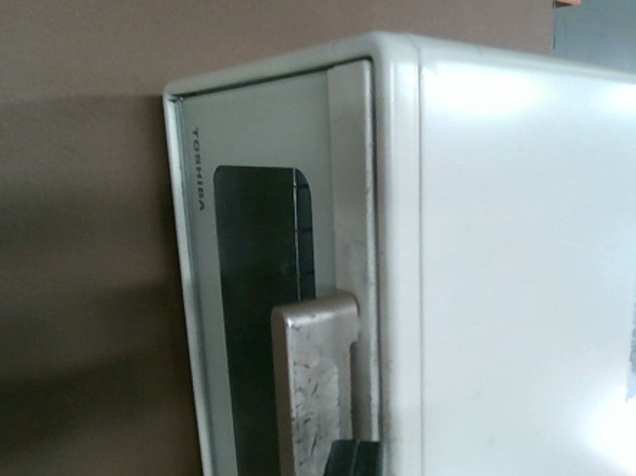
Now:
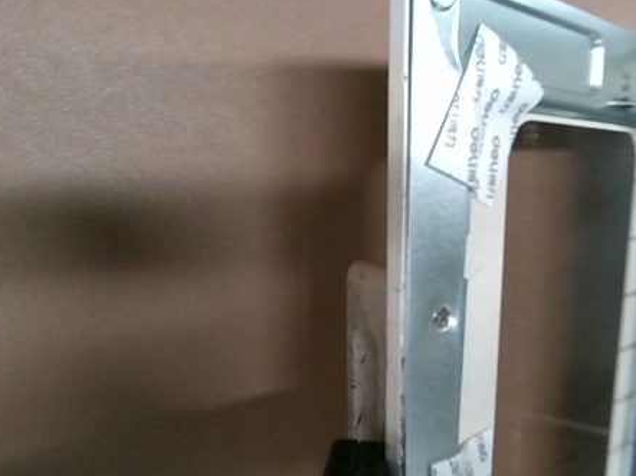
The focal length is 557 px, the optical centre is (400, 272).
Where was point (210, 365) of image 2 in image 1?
out of view
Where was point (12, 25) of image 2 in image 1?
out of view
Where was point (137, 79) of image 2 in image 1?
out of view
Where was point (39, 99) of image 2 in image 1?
out of view
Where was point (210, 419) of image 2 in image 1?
out of view
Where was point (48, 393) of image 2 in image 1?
out of view
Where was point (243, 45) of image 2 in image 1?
out of view
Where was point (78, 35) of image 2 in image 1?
out of view
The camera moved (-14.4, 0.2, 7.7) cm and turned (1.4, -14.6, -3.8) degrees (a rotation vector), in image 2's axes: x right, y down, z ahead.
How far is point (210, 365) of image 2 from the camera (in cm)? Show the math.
Same point in image 1: out of view, so can't triangulate
Estimated depth ≈ 19.9 cm
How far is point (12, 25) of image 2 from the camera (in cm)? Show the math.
Same point in image 1: out of view, so can't triangulate
Estimated depth ≈ 15.6 cm
